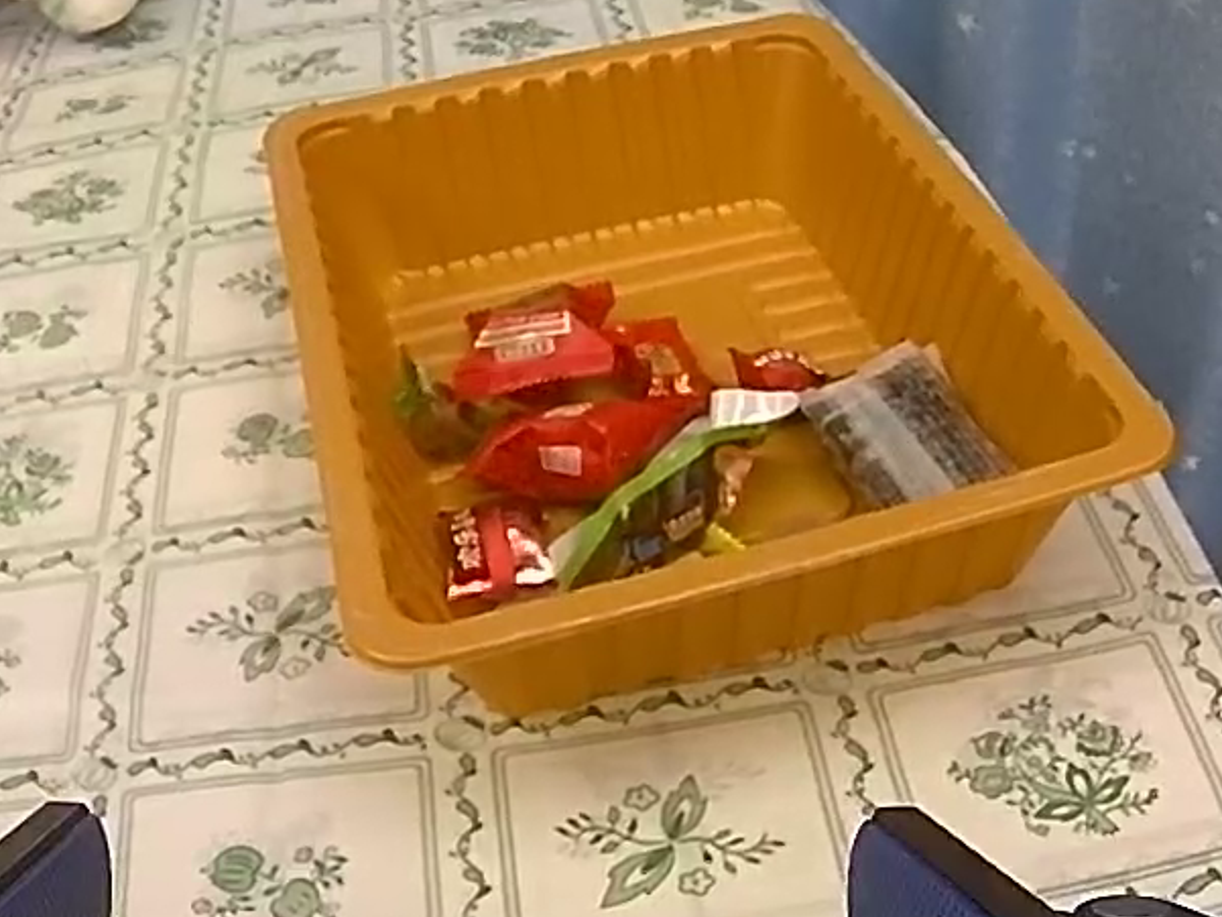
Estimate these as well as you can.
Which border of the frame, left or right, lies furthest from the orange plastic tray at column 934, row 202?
Left
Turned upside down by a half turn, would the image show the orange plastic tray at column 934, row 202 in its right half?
No
